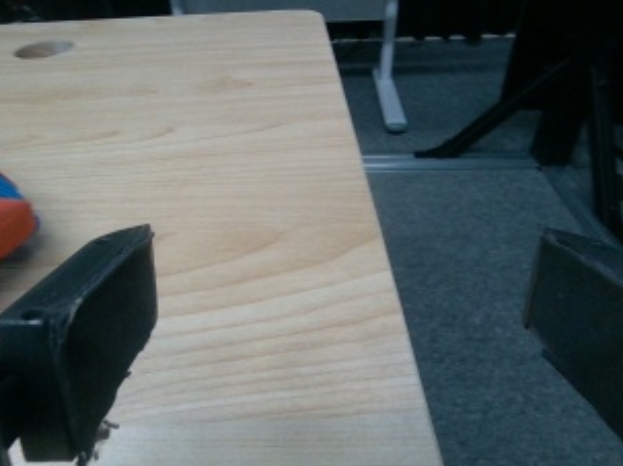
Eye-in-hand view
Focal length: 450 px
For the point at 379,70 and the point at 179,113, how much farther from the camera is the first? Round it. roughly 147 centimetres
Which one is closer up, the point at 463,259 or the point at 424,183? the point at 463,259
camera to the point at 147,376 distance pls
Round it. roughly 14 centimetres
